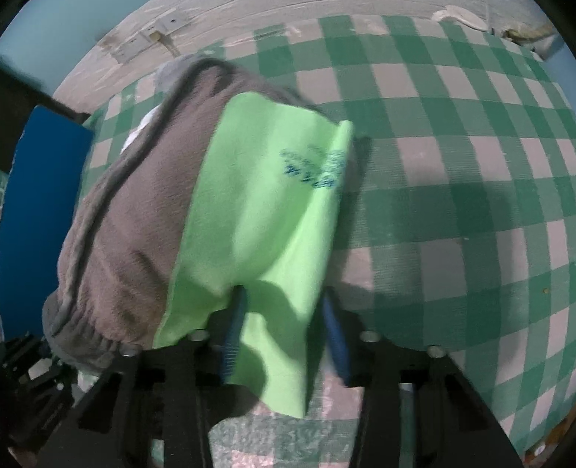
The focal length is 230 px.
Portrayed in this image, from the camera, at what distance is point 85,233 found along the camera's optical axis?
0.275 feet

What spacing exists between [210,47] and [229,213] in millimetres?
194

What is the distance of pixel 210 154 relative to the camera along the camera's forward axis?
0.317 ft

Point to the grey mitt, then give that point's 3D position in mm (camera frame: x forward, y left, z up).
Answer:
[135,218], at (89, 71, 7)

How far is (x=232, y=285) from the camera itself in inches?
4.32

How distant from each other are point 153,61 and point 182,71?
2.836 feet

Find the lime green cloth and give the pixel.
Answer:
(261, 203)

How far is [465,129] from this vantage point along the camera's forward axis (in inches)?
4.57

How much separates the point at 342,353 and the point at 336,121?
139mm

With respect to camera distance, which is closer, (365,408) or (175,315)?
(365,408)

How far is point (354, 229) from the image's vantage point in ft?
0.428

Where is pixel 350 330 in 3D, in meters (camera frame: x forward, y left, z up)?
(0.084, -0.026, -0.039)

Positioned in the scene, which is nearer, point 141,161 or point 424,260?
point 141,161

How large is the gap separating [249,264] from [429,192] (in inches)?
4.51

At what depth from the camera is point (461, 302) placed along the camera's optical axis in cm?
10.4

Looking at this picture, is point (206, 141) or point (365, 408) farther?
point (206, 141)

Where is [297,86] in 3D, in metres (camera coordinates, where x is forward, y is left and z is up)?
(0.150, -0.008, 0.113)

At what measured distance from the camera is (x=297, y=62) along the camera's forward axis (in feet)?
0.490

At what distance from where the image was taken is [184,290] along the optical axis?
0.098m
